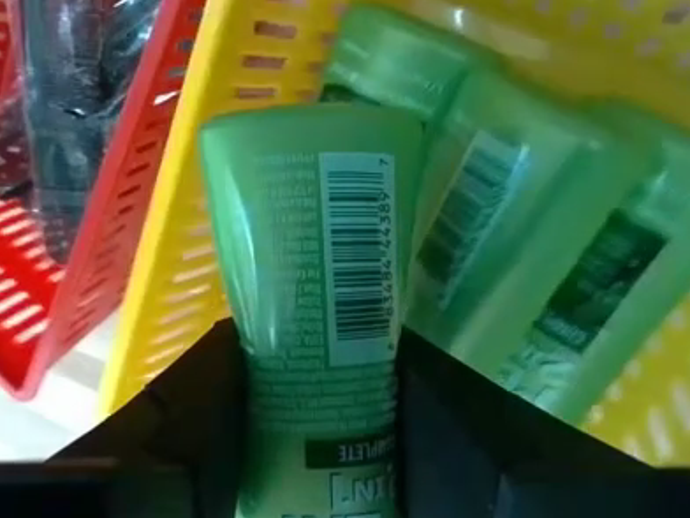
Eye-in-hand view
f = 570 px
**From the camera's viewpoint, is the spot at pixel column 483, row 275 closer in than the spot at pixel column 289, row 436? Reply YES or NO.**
NO.

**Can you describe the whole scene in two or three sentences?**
A dark gripper holds a green container with a barcode, above a yellow basket with a slotted side. More green containers lie in the yellow basket. At the left is part of a red basket holding something dark with shiny, clear wrapping.

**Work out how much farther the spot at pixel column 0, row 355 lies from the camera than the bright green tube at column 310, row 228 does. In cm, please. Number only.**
8.6

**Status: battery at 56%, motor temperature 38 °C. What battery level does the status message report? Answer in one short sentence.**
The battery is at 56%.

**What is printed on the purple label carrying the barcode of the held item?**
The barcode label is white, not purple.

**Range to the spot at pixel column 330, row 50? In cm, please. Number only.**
12.3

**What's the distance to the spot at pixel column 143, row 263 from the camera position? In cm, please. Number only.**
11.7

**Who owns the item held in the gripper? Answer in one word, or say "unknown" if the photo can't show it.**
Unknown

